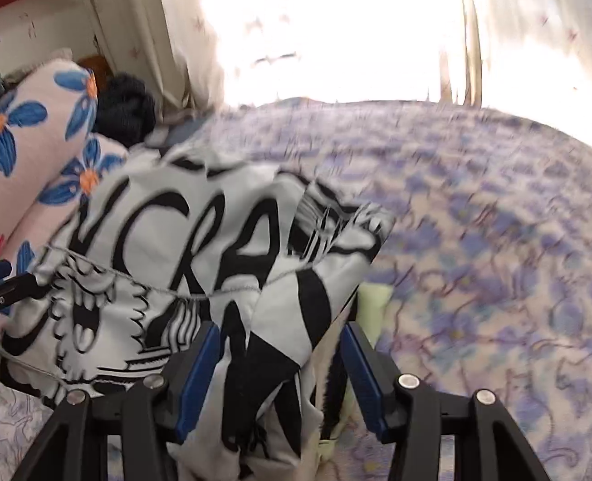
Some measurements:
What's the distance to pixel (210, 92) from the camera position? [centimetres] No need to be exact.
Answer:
93cm.
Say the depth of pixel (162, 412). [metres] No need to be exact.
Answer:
0.06m.
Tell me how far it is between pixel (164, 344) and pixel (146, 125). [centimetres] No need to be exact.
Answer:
84cm.
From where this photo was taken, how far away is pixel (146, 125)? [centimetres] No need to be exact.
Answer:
75cm.
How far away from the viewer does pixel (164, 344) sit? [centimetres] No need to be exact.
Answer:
15cm.
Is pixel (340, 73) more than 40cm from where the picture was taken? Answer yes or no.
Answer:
Yes.
